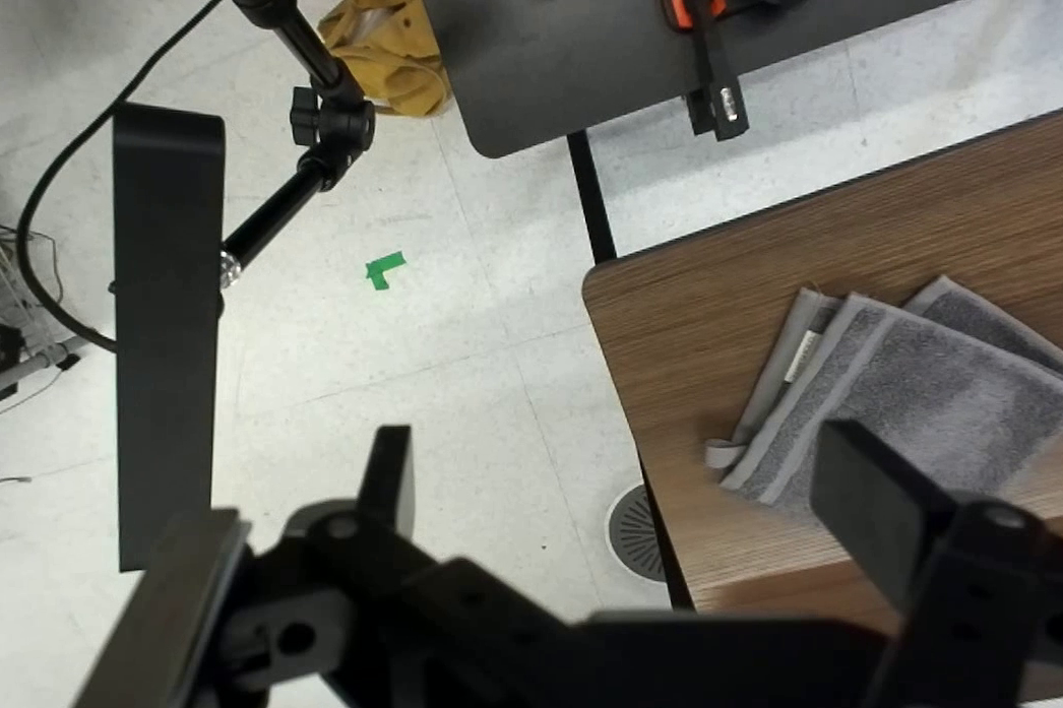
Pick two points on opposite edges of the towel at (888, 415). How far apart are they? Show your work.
True size ~ 17.1 cm
Edges: (808, 361), (998, 490)
Size in the image = sqrt((998 - 808)**2 + (490 - 361)**2) = 230 px
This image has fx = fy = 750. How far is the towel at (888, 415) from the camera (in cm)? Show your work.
Distance = focal length * true size / size in the image = 750 * 17.1 / 230 = 55.8 cm
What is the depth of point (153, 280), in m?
0.254
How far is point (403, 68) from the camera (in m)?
1.193
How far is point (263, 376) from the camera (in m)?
1.502
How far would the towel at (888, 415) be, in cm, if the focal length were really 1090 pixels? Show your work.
Distance = focal length * true size / size in the image = 1090 * 17.1 / 230 = 81.0 cm
